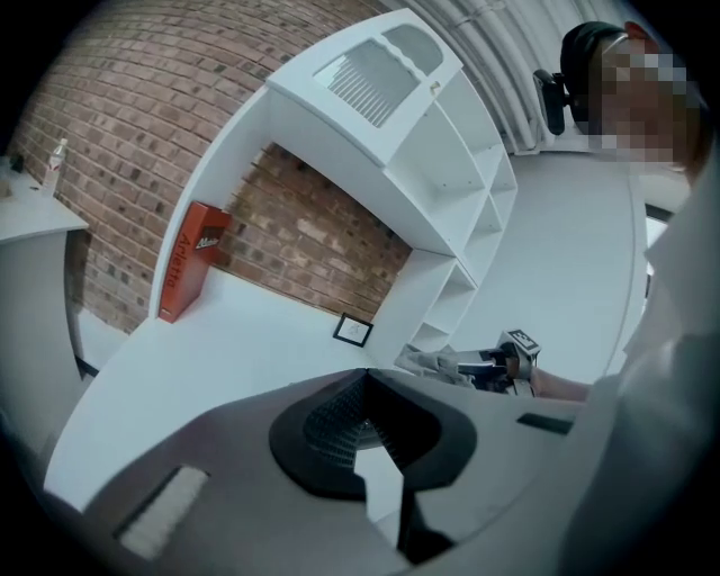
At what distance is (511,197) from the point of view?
709mm

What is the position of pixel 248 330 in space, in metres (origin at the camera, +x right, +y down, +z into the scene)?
(-0.316, 0.120, 0.405)

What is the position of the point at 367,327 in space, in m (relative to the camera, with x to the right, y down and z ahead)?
(0.014, 0.185, 0.740)

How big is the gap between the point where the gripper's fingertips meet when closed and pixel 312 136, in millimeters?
468

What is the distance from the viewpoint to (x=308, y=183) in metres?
0.543

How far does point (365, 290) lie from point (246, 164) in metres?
0.664

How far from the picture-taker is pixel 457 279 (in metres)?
0.742

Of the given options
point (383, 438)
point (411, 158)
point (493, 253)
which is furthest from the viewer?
point (493, 253)

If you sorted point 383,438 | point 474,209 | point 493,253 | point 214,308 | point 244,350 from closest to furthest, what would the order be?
point 383,438 → point 244,350 → point 214,308 → point 474,209 → point 493,253

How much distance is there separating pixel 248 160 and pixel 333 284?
0.534 m

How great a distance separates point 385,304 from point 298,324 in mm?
377

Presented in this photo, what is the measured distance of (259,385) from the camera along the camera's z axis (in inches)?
10.70

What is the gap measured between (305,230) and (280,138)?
0.312 m

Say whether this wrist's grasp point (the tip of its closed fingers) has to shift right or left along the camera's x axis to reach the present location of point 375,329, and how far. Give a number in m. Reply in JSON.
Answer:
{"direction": "right", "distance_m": 0.042}

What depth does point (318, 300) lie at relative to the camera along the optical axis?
71.1 cm

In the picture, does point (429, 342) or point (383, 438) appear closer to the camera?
point (383, 438)

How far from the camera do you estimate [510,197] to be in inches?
28.06

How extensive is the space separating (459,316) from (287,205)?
86.2 centimetres

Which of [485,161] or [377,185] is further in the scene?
[485,161]

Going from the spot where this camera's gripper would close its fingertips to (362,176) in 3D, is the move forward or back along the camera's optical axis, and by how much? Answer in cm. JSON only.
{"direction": "forward", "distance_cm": 28.7}

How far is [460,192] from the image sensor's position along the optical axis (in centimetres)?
62.9

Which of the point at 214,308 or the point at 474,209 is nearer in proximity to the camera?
the point at 214,308

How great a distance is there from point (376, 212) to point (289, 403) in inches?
24.68

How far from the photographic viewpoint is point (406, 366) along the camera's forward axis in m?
0.261

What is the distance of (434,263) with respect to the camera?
63.7 centimetres

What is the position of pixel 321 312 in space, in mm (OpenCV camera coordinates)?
(-167, 101, 647)

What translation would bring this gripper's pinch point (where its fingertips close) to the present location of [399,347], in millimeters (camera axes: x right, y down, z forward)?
(127, 177, 505)
